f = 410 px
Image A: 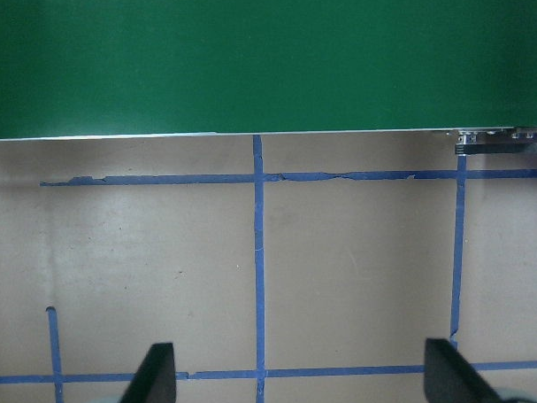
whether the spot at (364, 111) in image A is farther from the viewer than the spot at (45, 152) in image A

Nope

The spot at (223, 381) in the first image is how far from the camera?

51.0cm

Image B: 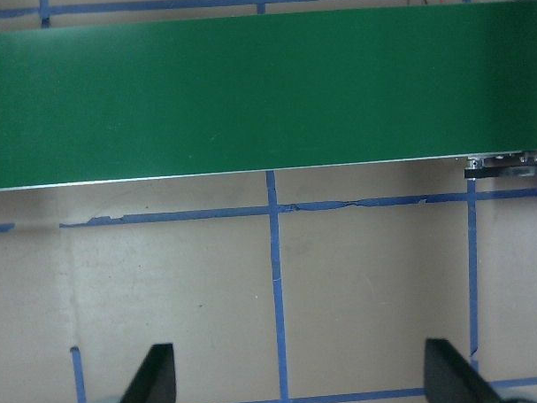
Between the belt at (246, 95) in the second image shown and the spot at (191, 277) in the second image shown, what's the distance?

22.8cm

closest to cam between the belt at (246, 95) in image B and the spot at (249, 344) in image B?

The belt at (246, 95) in image B

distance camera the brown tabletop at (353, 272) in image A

49.7cm

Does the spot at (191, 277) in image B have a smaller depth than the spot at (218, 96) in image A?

Nope

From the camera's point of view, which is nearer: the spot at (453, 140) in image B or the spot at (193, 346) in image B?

The spot at (453, 140) in image B

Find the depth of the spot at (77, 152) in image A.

46.8cm

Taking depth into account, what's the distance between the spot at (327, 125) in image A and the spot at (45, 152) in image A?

31.9cm

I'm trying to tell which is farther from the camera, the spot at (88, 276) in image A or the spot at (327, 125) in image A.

The spot at (88, 276) in image A

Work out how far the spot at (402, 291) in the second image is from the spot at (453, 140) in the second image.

19.4cm

